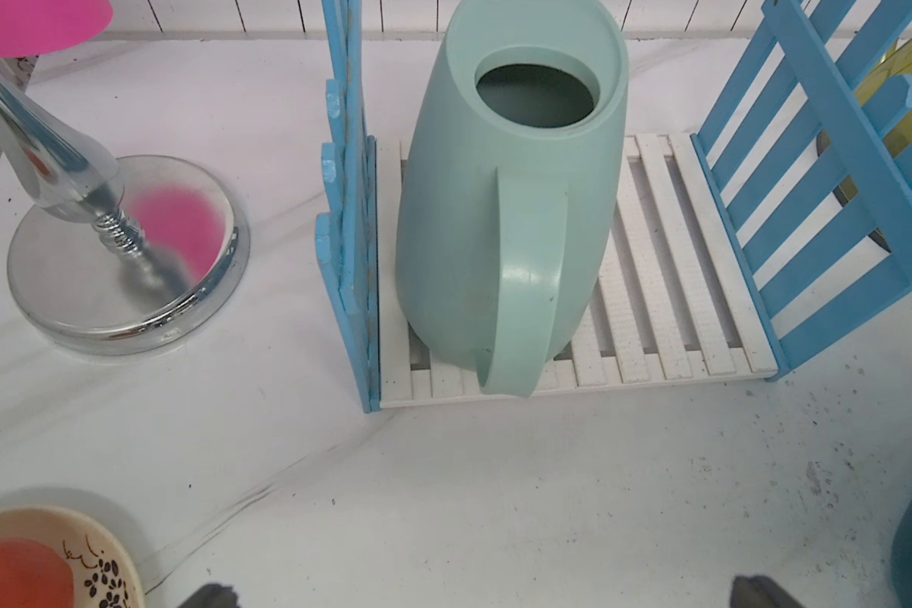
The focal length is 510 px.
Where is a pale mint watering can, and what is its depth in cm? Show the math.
Location: (510, 185)
Endpoints: (423, 100), (621, 154)
Size in the image = √((621 - 423)² + (154 - 100)²) = 205 px
True size ≈ 8.8 cm
Depth = focal length × true size / size in the image = 510 × 8.8 / 205 = 21.9 cm
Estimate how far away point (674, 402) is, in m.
0.35
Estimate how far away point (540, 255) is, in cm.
19.6
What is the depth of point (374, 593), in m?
0.28
